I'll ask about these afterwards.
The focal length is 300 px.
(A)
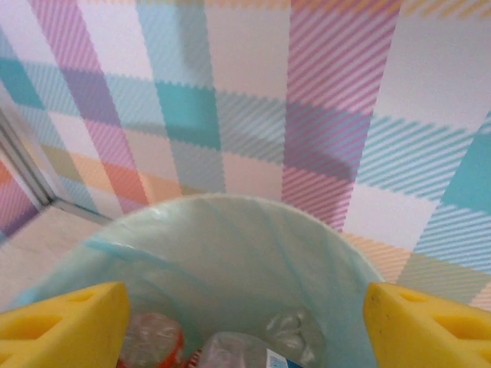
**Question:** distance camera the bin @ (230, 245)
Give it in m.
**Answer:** approx. 0.283m

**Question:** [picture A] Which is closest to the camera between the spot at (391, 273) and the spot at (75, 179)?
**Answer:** the spot at (391, 273)

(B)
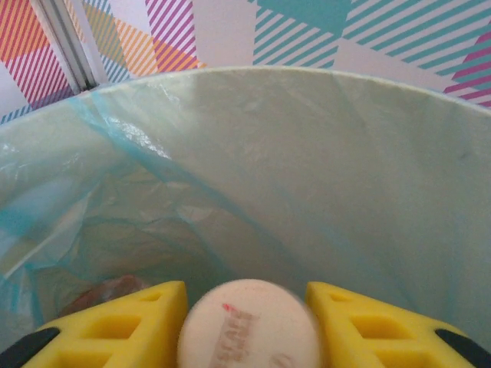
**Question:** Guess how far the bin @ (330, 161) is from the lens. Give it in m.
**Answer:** approx. 0.134m

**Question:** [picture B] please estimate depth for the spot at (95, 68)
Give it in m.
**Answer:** approx. 0.595m

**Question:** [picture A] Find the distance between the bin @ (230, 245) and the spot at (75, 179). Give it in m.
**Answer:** approx. 0.515m

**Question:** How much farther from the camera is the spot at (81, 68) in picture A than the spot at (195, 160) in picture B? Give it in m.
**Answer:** 0.288m

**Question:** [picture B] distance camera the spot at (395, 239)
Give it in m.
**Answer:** approx. 0.146m

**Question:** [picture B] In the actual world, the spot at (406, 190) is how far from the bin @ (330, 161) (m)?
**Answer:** approx. 0.036m

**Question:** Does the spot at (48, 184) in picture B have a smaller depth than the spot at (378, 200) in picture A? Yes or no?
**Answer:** yes

